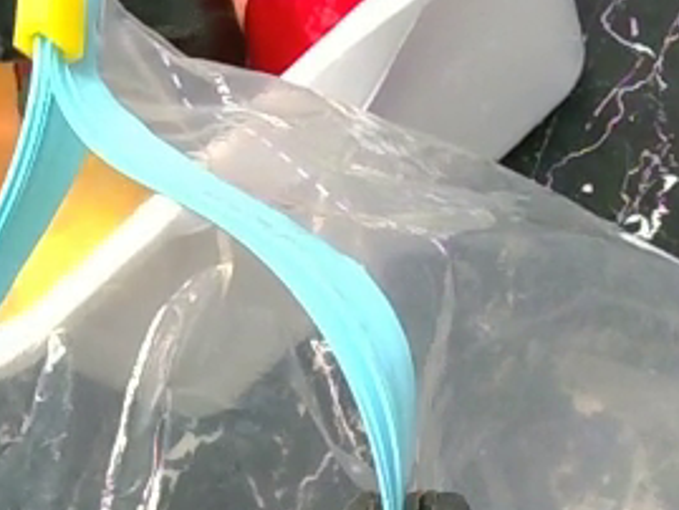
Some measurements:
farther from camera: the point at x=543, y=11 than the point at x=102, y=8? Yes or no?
yes
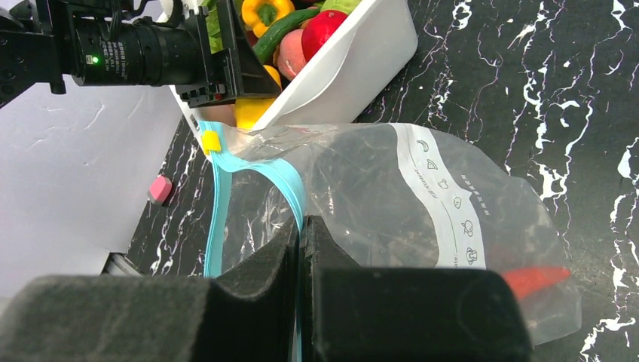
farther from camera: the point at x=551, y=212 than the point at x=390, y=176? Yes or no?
yes
